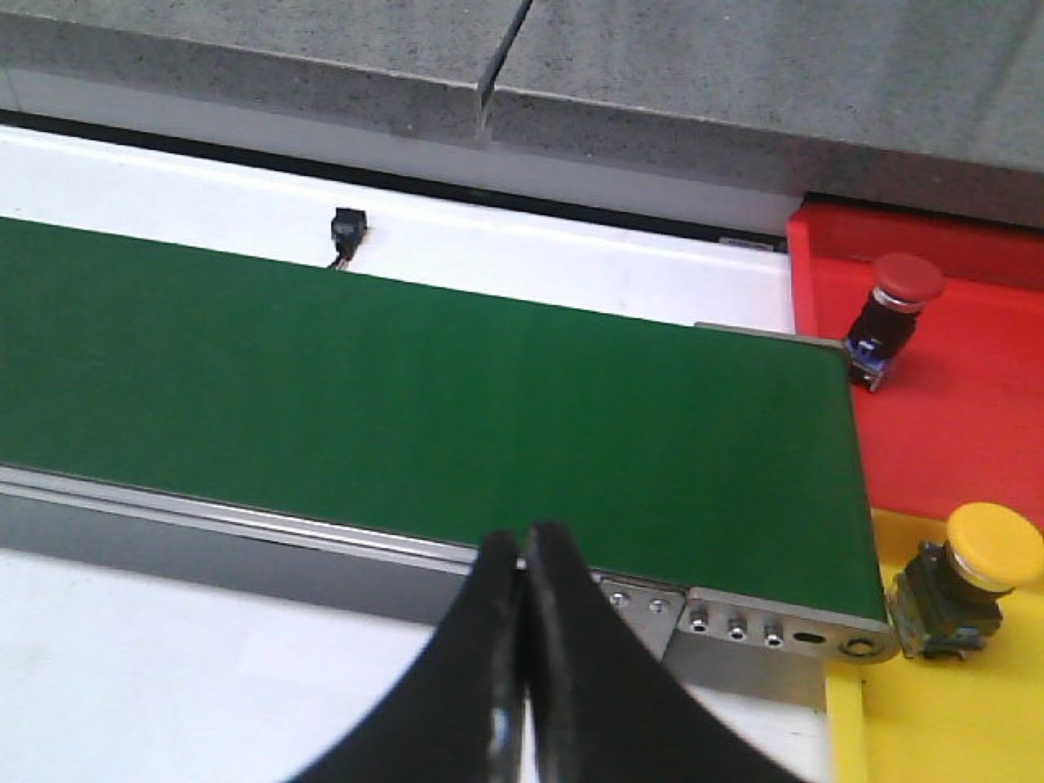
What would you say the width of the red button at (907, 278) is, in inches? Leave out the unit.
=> 1.4
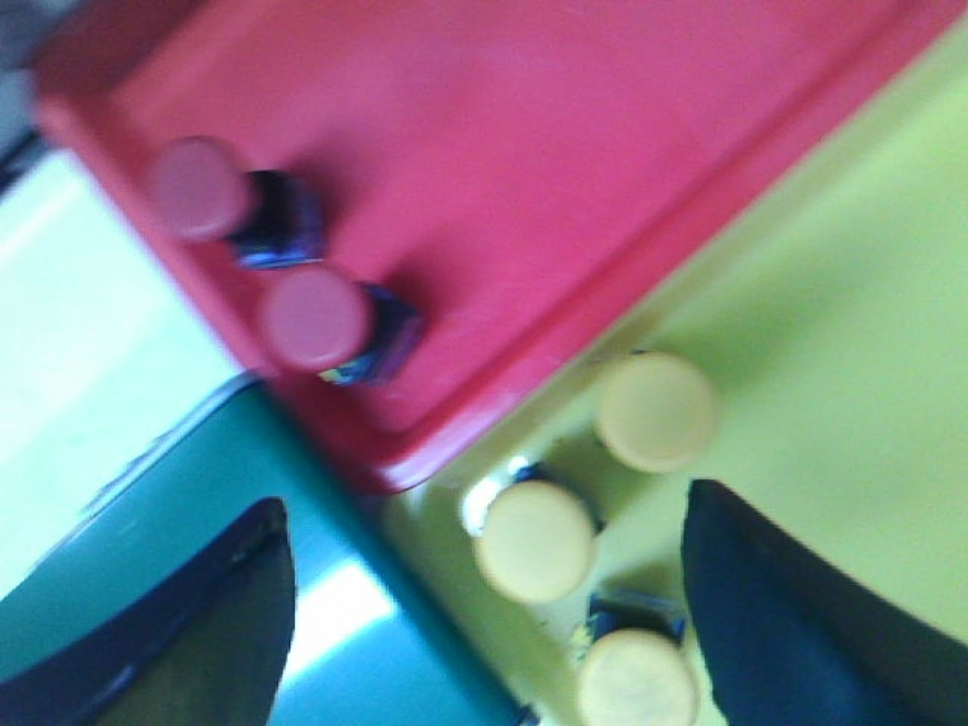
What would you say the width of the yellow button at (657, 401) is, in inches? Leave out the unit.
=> 1.4
